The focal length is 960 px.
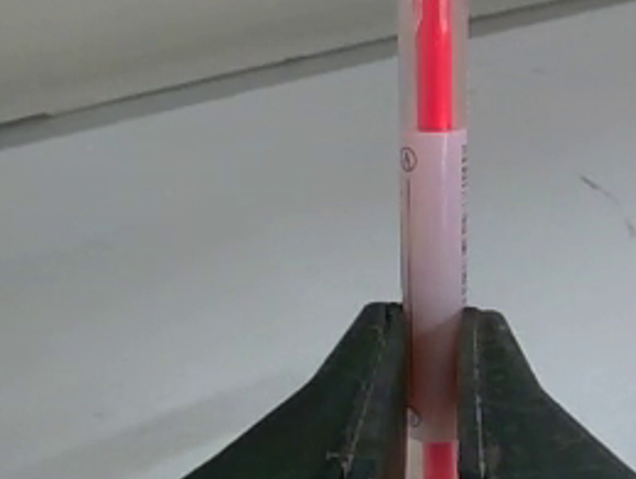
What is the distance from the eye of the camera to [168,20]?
476 millimetres

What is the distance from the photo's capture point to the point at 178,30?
482mm

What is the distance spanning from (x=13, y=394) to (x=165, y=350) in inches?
2.22

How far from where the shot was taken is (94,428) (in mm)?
373

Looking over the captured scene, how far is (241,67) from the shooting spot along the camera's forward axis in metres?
0.517

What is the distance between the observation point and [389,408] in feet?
0.333

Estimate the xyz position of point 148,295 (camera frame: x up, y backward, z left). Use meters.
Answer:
(-0.023, -0.411, 0.067)

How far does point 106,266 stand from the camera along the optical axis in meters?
0.419

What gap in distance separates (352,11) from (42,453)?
0.902 feet

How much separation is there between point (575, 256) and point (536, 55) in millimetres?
143

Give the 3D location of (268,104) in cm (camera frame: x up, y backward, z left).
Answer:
(6.7, -48.5, 2.3)

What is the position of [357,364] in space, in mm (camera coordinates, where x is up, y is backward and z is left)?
(-15, -115, -5)

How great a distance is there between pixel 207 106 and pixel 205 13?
0.046m

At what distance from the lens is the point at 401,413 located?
0.110 metres

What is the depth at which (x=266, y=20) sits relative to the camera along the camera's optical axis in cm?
50.0

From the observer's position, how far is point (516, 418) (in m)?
0.094

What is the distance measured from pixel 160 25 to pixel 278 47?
0.224 ft
